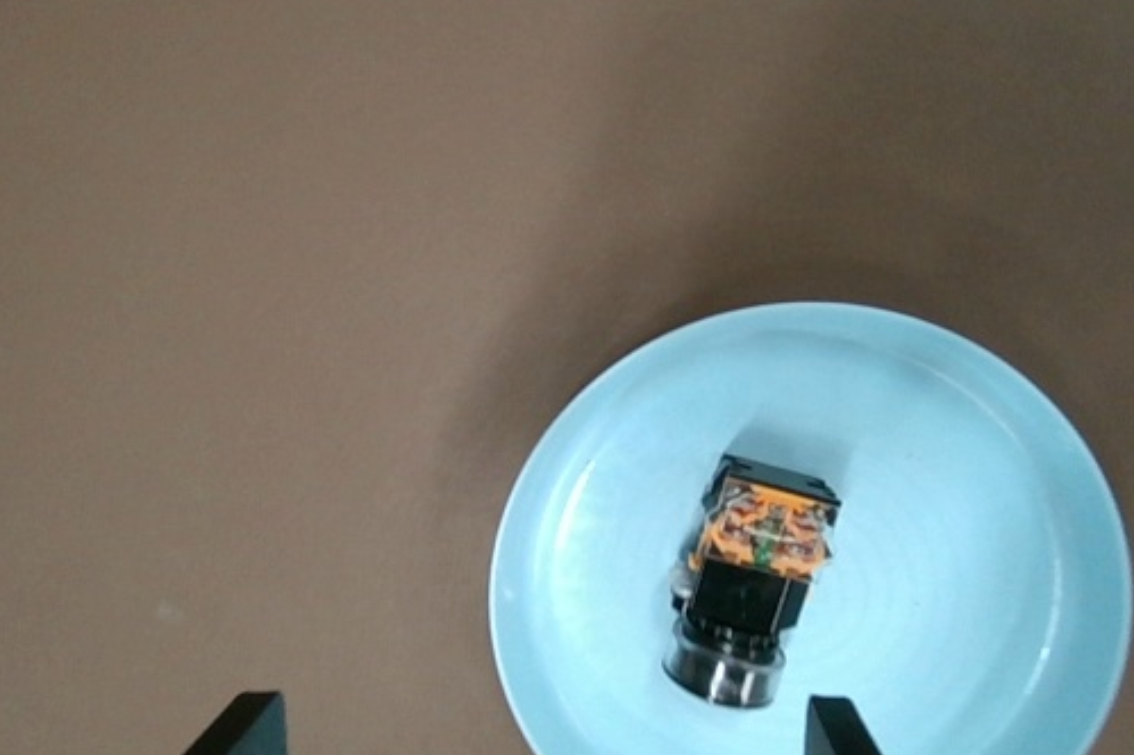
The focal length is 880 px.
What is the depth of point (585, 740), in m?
0.285
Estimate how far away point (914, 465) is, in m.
0.261
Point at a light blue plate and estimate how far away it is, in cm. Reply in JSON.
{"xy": [966, 612], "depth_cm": 26.9}
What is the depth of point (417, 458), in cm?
28.2
